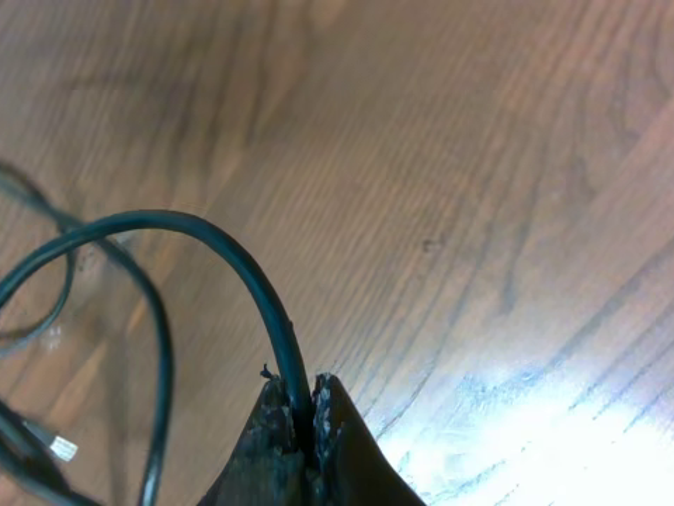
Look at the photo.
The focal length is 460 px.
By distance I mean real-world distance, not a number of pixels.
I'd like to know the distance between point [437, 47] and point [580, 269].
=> About 14.7cm
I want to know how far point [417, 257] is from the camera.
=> About 26.8cm
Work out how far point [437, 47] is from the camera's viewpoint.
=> About 26.6cm
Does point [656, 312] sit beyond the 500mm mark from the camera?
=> No
